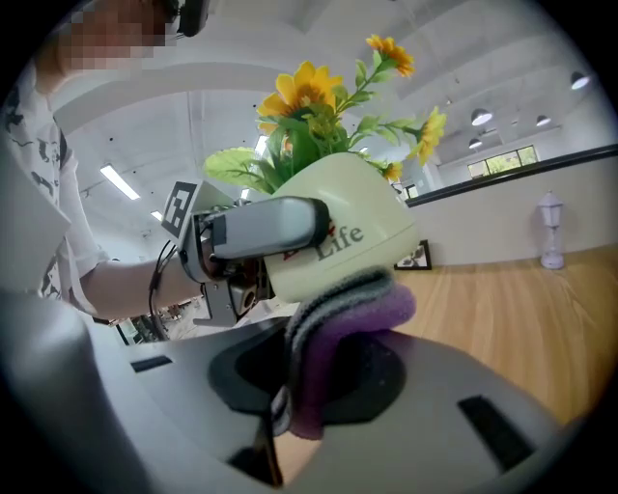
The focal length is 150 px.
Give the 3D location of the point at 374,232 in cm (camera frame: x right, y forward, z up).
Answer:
(3.4, 7.1, 0.6)

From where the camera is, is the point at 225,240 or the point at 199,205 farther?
the point at 199,205

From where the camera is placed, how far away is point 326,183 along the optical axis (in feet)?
0.260

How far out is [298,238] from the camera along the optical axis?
0.068 m

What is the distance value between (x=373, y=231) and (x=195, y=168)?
4.290 metres

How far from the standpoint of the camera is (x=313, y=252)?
8.1 cm

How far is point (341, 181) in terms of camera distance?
0.255 feet

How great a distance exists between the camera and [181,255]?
4.06 inches

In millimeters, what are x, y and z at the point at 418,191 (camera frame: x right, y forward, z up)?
(3369, 3678, 1619)

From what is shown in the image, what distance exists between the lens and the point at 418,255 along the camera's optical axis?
18.13 inches

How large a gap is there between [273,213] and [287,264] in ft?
0.109

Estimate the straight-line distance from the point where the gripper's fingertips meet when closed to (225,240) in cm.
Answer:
7.5

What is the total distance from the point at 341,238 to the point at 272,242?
0.036 m

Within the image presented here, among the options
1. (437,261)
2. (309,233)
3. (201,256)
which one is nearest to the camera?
(309,233)

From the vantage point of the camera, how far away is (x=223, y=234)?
0.278 feet

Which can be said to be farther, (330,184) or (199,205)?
(199,205)

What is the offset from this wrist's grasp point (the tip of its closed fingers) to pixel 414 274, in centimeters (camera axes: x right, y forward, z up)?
(39.5, 35.0, -5.7)

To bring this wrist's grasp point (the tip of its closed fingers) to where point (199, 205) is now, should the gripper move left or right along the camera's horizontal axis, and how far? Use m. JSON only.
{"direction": "left", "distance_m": 0.091}

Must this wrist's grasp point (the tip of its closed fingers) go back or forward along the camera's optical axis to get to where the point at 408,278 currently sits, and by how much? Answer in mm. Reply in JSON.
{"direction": "forward", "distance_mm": 342}

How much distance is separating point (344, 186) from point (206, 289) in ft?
0.510

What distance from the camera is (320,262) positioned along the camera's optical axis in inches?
3.13

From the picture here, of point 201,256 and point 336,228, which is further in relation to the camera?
point 201,256

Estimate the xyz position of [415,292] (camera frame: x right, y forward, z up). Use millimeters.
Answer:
(314, 357, -142)

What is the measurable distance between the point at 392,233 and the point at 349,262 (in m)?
0.028

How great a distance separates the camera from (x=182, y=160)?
2332mm

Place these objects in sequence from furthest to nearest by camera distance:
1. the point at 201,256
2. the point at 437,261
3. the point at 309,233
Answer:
the point at 437,261 > the point at 201,256 > the point at 309,233

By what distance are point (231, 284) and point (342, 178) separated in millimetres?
131
